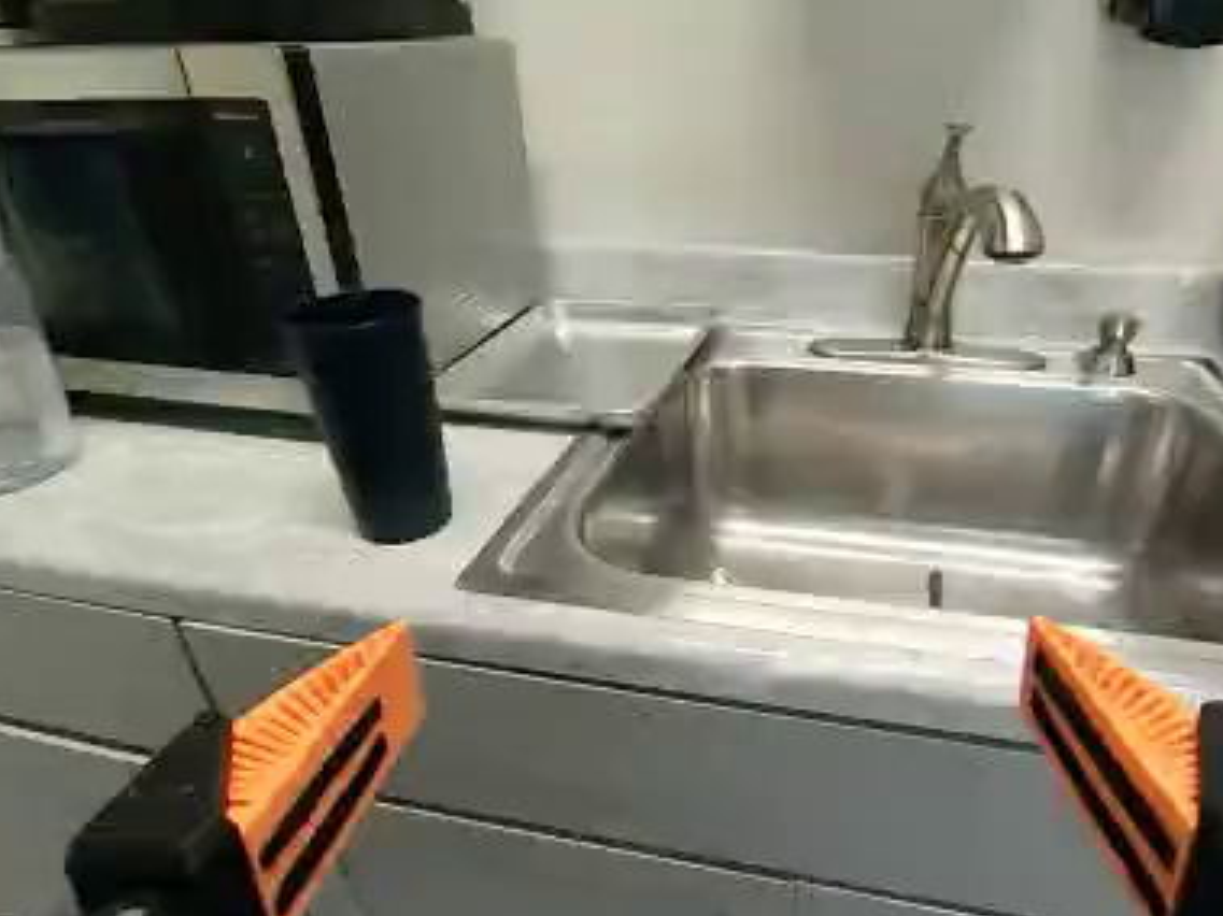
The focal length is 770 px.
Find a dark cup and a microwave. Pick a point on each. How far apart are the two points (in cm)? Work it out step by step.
Dark cup: pixel (366, 414), depth ≈ 50.8 cm
Microwave: pixel (133, 230), depth ≈ 63.0 cm
Difference across the image ≈ 29.9 cm
Depth difference = 63.0 - 50.8 = 12.2 cm
Straight-line distance = √(difference across the image² + depth difference²) = √(29.9² + 12.2²) = 32.3 cm
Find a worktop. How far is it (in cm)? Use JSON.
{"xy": [259, 507], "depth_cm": 60.2}
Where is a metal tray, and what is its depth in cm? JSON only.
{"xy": [572, 362], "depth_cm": 86.7}
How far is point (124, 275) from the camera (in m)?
0.66
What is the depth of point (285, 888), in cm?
12.7
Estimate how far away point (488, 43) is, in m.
0.79
